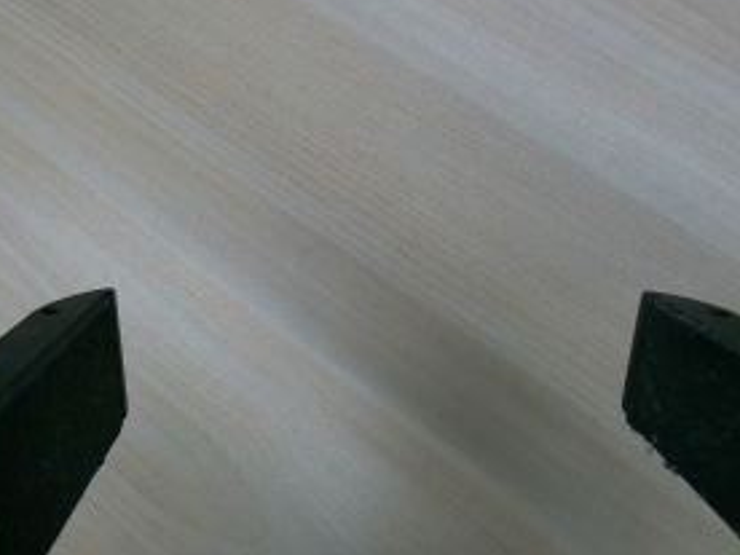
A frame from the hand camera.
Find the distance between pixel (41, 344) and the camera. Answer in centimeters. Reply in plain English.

The camera is separated from pixel (41, 344) by 7.2 centimeters.

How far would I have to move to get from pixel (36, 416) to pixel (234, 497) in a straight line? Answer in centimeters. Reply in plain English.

Pixel (36, 416) and pixel (234, 497) sit about 10.2 centimeters from each other.

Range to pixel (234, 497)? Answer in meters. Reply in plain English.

The camera sees pixel (234, 497) at a depth of 0.159 meters.

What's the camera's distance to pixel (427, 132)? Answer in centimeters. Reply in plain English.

From the lens, pixel (427, 132) is about 15.7 centimeters away.

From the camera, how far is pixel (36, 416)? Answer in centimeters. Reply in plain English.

Pixel (36, 416) is at a depth of 6.6 centimeters.

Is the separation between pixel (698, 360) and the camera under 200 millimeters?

yes

